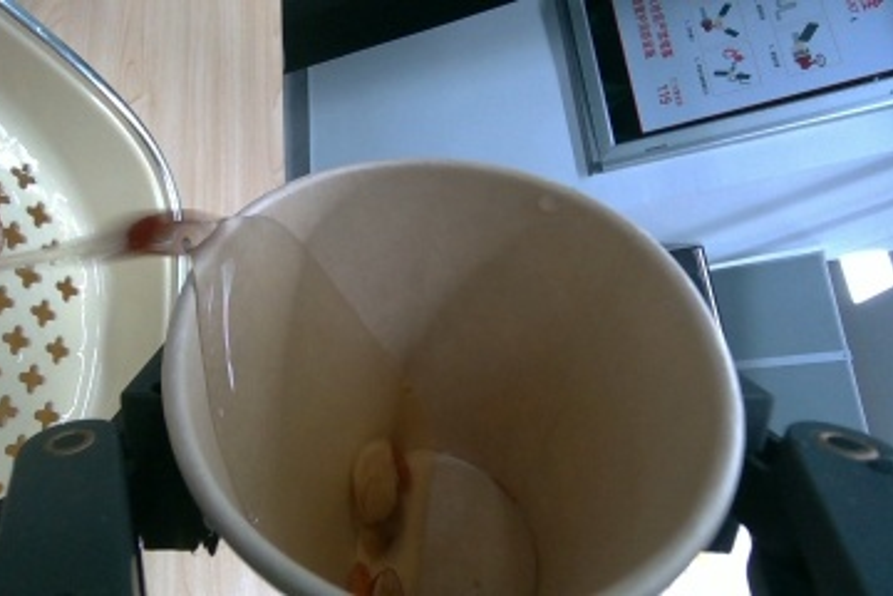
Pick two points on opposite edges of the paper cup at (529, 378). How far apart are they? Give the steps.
Real size ~ 7.3 cm
Edges: (164, 378), (735, 378)
Apparent size = 735 - 164 = 571 px
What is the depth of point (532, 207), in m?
0.095
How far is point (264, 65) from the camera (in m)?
0.509
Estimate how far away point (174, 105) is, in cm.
38.0
